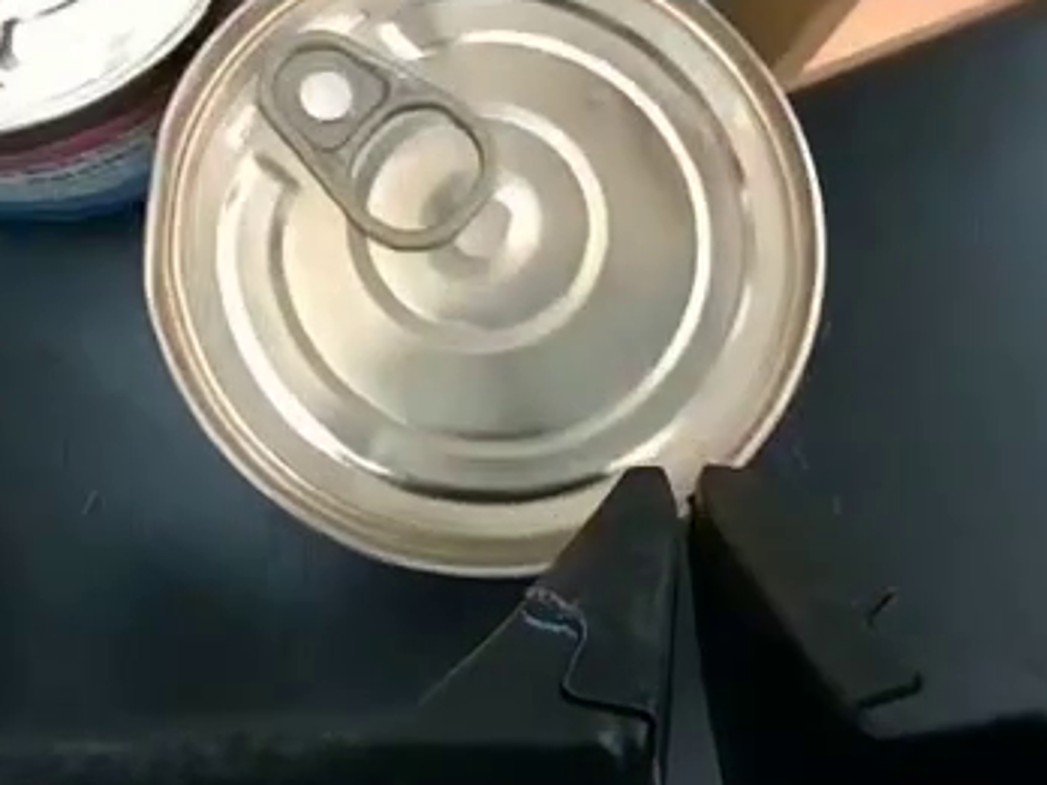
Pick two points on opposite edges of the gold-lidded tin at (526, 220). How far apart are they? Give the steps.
Physical size ~ 8.1 cm
Edge pixels: (172, 369), (791, 110)
Size in pixels = sqrt((791 - 172)**2 + (369 - 110)**2) = 671 px
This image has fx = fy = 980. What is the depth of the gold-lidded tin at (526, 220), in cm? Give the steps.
Distance = focal length * physical size / size in pixels = 980 * 8.1 / 671 = 11.8 cm
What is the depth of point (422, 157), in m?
0.123
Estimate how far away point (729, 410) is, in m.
0.120
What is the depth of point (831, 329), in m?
0.172
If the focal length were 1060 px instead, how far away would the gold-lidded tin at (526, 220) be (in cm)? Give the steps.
Distance = focal length * physical size / size in pixels = 1060 * 8.1 / 671 = 12.8 cm
